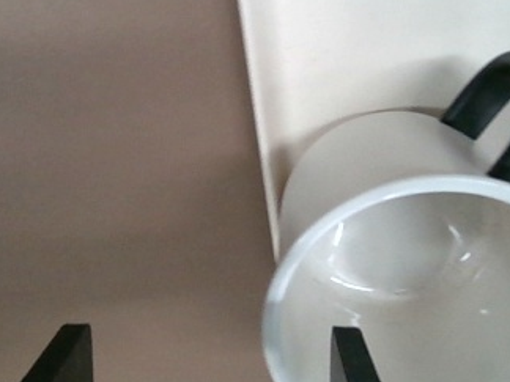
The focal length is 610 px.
Which way should the cup slide to reach the farther side edge of the photo, left or right?
left

Facing the lens head-on, would the cup be off to your left or right?
left

